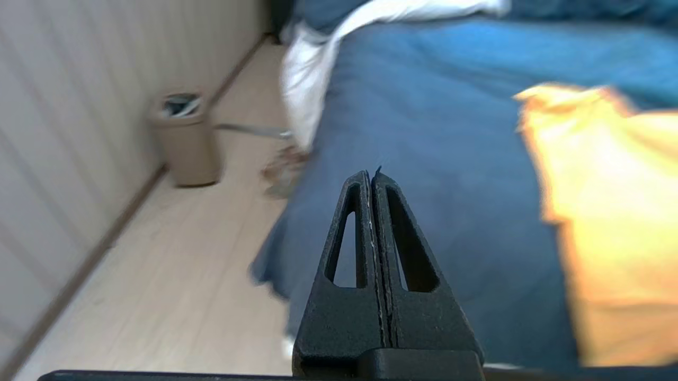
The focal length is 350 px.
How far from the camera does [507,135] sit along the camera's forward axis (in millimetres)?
541

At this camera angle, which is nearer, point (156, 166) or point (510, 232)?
point (510, 232)

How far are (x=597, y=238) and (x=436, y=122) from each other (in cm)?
27.5

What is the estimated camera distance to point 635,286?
0.400m

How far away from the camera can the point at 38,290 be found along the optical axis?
0.878 meters

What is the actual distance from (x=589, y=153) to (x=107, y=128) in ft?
3.831

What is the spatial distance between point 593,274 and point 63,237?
1.169 metres

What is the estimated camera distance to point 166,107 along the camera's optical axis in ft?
3.680

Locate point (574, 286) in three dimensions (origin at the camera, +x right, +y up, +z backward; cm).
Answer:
(29.3, -11.0, -41.5)

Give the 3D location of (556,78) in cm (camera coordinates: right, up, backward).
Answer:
(44.8, 24.3, -68.7)

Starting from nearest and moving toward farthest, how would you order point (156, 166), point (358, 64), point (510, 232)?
point (510, 232) → point (358, 64) → point (156, 166)

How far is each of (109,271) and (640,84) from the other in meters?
1.404

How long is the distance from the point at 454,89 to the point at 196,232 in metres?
0.879

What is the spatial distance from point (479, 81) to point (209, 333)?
2.876 ft

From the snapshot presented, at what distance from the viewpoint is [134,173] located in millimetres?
1130

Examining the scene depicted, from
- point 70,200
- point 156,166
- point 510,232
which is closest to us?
point 510,232

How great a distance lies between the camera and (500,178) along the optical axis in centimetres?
47.4

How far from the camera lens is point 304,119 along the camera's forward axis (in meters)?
1.067

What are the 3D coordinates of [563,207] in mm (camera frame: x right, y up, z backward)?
(294, -14, -438)

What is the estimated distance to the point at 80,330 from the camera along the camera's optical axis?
2.927ft

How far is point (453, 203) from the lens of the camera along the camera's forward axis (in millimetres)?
448

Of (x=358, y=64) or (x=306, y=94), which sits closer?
(x=358, y=64)

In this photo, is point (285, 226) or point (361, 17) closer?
point (285, 226)
